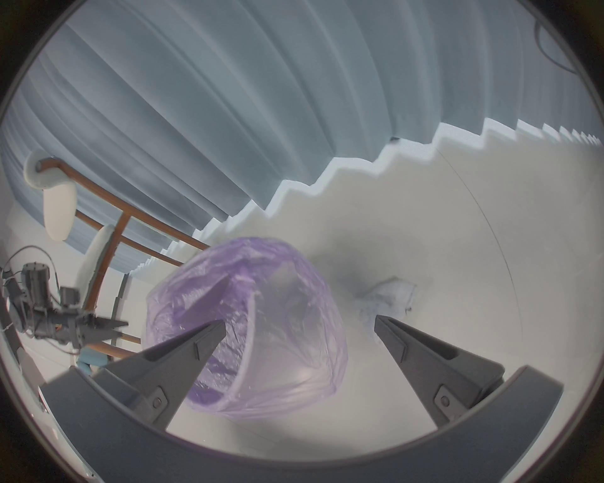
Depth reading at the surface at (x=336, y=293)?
35.7 cm.
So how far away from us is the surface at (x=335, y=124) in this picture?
39.4 cm.
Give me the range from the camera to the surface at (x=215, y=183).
54.5 cm.
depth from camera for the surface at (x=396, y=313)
23.2 cm.
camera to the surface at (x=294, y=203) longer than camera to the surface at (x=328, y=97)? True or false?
True.
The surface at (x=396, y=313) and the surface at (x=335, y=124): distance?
48.2 cm.
